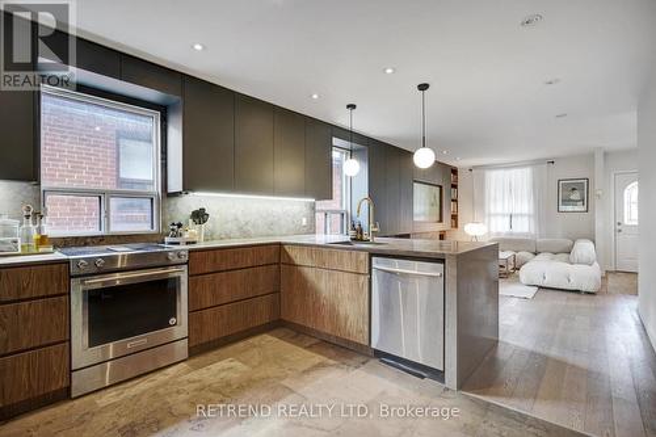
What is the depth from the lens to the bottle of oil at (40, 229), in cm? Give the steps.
Edge pixels: (36, 212), (44, 249)
Physical span across the line of sight ≈ 28.1 cm
Apparent span = sqrt((44 - 36)^2 + (249 - 212)^2) = 38 px
Focal length ≈ 320 px
Depth = focal length * physical span / apparent span = 320 * 28.1 / 38 = 236.6 cm
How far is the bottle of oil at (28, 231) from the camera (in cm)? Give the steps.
Edge pixels: (27, 204), (27, 252)
Physical span across the line of sight ≈ 35.0 cm
Apparent span = 252 - 204 = 48 px
Depth = focal length * physical span / apparent span = 320 * 35.0 / 48 = 233.3 cm
